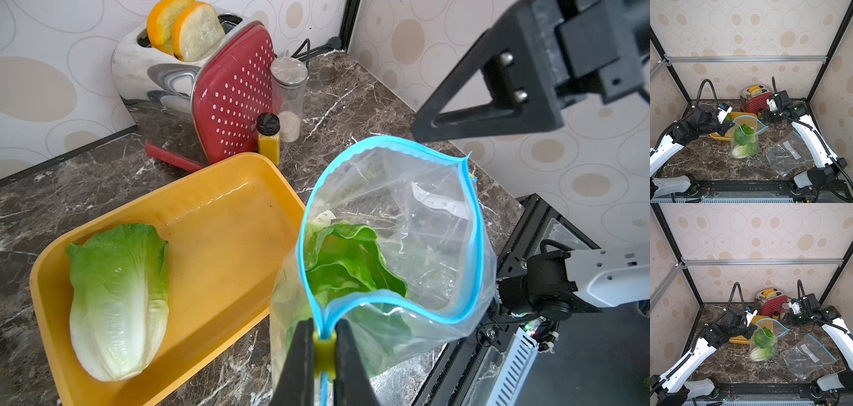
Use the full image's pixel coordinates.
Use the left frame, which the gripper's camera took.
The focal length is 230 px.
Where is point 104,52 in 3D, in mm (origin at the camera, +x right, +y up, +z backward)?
(-390, 253, -406)

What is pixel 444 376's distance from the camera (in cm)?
38.7

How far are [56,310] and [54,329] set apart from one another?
24mm

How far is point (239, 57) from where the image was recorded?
36.7cm

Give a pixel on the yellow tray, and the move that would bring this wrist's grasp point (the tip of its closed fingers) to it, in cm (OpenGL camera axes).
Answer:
[225, 210], offset (-18.6, 3.6, -34.3)

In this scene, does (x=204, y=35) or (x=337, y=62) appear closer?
(x=204, y=35)

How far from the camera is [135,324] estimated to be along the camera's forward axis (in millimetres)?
277

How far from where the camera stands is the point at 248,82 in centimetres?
40.1

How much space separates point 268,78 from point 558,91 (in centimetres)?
45.8

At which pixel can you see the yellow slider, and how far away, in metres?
(324, 351), 0.080 metres

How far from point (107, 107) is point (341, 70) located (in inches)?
23.00

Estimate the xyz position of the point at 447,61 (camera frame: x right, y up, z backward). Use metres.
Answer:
(0.335, 0.353, -0.609)

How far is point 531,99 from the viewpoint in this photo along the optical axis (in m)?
0.13

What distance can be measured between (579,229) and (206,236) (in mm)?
890

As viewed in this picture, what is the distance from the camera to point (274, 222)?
44.6 cm

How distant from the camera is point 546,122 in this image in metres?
0.13

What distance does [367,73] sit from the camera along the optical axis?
715 mm

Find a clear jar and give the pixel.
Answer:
(290, 96)

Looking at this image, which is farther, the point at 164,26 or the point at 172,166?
the point at 172,166

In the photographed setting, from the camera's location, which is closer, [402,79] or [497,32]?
[497,32]
